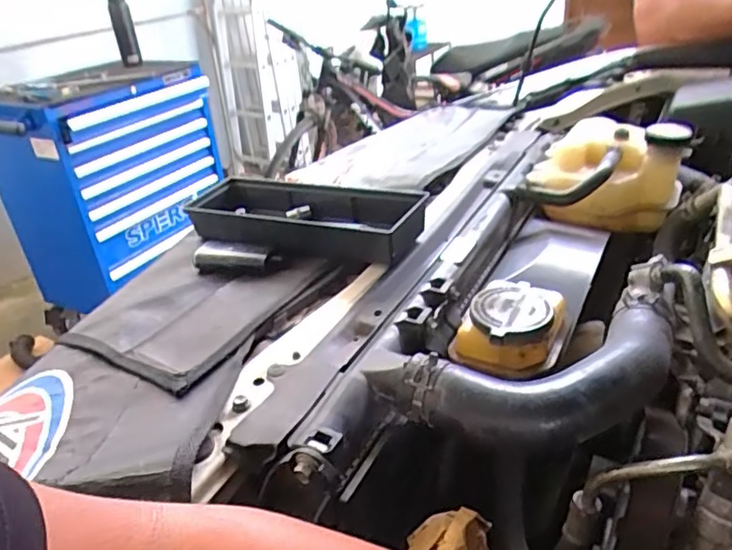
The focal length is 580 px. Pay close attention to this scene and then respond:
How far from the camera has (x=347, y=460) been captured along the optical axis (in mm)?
407

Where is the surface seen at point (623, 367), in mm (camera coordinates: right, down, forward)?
(181, 65, 408)

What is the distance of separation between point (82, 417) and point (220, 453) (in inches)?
5.00

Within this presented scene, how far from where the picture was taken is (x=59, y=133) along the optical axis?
1.545 meters

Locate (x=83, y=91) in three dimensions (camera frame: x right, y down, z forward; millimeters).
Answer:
(-805, -523, 1652)

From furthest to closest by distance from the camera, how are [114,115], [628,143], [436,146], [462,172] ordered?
[114,115]
[436,146]
[462,172]
[628,143]

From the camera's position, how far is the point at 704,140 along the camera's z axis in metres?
0.816

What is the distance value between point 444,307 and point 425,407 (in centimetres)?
12.8

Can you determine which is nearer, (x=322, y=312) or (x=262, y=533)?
(x=262, y=533)

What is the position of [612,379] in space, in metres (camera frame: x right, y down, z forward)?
(0.170, 0.072, 0.400)

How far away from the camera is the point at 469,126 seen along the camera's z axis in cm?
97.4

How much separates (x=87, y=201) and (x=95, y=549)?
5.696 ft

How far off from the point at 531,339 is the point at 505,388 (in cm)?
6.6

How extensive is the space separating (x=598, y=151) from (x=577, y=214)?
3.34 inches

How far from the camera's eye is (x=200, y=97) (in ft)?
7.139

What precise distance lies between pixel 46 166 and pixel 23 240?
46.4 centimetres

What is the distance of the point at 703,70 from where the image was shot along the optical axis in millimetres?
1021

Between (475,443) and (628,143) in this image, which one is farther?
(628,143)

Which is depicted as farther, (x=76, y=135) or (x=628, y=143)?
(x=76, y=135)

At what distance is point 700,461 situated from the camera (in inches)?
14.93

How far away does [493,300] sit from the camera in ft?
1.556

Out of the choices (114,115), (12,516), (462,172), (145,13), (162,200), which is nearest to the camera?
(12,516)

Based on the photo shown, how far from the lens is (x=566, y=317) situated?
0.501 metres
